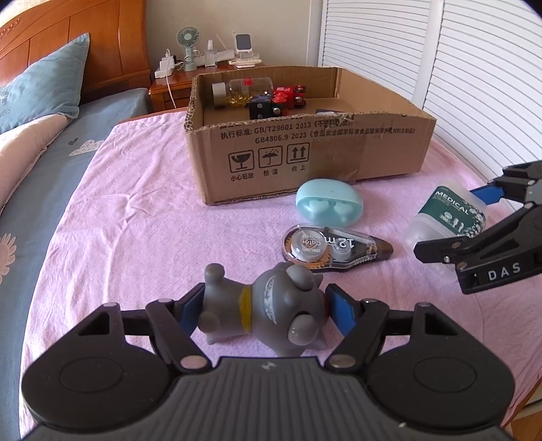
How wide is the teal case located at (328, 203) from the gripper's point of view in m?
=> ~0.057 m
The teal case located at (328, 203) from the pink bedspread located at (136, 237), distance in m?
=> ~0.165 m
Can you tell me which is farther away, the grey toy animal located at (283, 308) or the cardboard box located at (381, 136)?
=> The cardboard box
